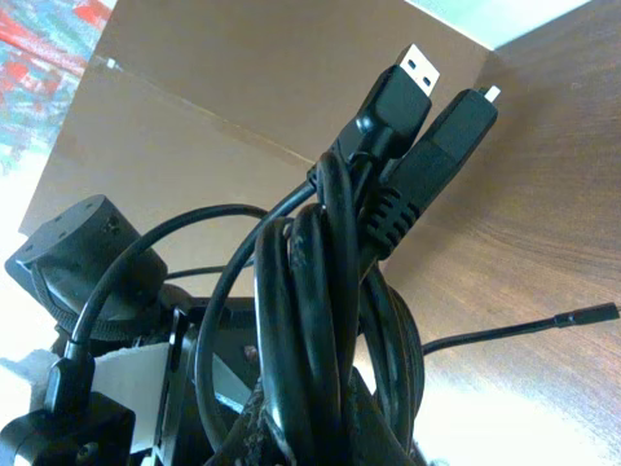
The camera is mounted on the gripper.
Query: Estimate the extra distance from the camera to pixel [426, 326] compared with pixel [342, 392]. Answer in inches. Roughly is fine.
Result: about 25 inches
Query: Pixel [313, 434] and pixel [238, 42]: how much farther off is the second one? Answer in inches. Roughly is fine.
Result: about 32 inches
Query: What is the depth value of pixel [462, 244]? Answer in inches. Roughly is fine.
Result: about 28 inches
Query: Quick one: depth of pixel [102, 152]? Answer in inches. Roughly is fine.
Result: about 35 inches
